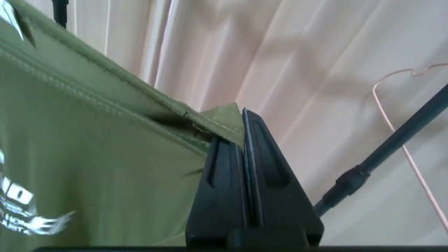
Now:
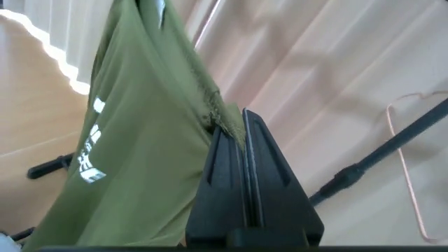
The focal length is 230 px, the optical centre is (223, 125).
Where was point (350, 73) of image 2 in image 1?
[334, 52]
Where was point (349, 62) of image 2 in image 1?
[331, 40]
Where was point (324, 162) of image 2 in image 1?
[324, 151]
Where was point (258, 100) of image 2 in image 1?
[241, 97]
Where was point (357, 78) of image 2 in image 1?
[343, 55]
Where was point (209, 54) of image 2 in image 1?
[177, 60]
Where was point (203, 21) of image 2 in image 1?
[162, 24]
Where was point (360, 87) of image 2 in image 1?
[348, 65]
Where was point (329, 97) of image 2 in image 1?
[316, 82]
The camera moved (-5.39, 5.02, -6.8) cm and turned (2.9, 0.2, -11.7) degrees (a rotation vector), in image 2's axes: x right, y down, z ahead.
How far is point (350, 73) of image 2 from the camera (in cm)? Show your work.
Match in image 1: (334, 52)
Lens distortion: small
Without the rotation = (334, 52) rotated by (-2.9, -0.2, 11.7) degrees = (343, 88)
Disparity in y = 88 − 73 = 15 px
Pixels from centre = 88 − 125 = -37 px
Depth = (focal length × move down − pixels from centre × move ahead) / disparity = (230 × 5.02 − (-37) × (-6.8)) / 15 = (1154.6 − 251.6) / 15 = 903 / 15 = 60.2 cm
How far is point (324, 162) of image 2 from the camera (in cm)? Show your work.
Match in image 1: (324, 151)
Lens distortion: small
Without the rotation = (324, 151) rotated by (-2.9, -0.2, 11.7) degrees = (315, 183)
Disparity in y = 183 − 162 = 21 px
Pixels from centre = 183 − 125 = 58 px
Depth = (focal length × move down − pixels from centre × move ahead) / disparity = (230 × 5.02 − 58 × (-6.8)) / 21 = (1154.6 − (-394.4)) / 21 = 1549 / 21 = 73.8 cm
